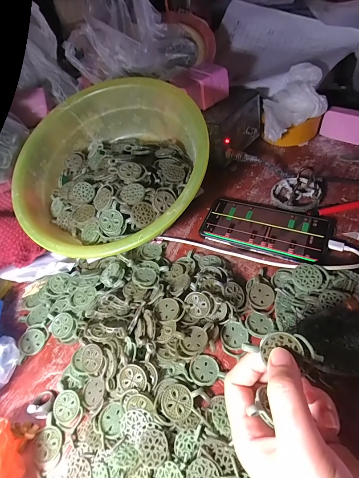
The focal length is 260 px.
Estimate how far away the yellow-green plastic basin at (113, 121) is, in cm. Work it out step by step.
Edge pixels: (15, 167), (207, 167)
Real span parallel to the image plane ≈ 27.2 cm
Span in pixels = 207 − 15 = 192 px
Distance = focal length × real span ÷ span in pixels = 260 × 27.2 ÷ 192 = 36.8 cm
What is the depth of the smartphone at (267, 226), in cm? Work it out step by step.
Edge pixels: (205, 218), (327, 242)
Real span parallel to the image plane ≈ 17.6 cm
Span in pixels = √((327 − 205)² + (242 − 218)²) = 124 px
Distance = focal length × real span ÷ span in pixels = 260 × 17.6 ÷ 124 = 36.9 cm
